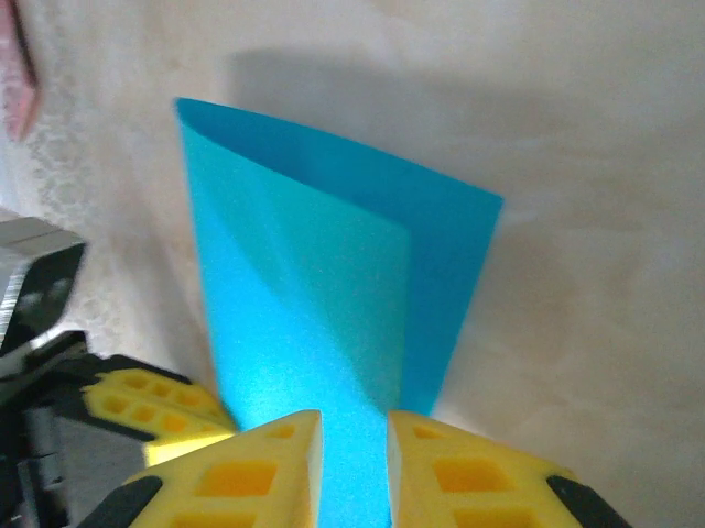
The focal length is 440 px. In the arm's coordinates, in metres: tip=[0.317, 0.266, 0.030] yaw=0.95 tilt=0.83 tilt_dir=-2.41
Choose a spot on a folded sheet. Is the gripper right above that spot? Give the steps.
Folded sheet: at (321, 286)
Where the gripper would land: (410, 398)
Error right in the picture ≈ -0.026 m
Error up in the picture ≈ 0.023 m
Picture right, in the arm's axes = (cos(yaw), sin(yaw)) = (cos(0.95), sin(0.95)) = (0.582, 0.813)
Picture up, in the arm's axes = (-sin(yaw), cos(yaw)) = (-0.813, 0.582)
Move = error right · picture right + error up · picture up = -0.026 · (0.582, 0.813) + 0.023 · (-0.813, 0.582) = (-0.034, -0.008) m
New position = tip + move = (0.317, 0.266) + (-0.034, -0.008) = (0.283, 0.258) m
Length of the move = √((-0.034)² + (-0.008)²) = 0.035 m
Lined up (within 0.02 m)? 0.035 ≥ 0.02, so no
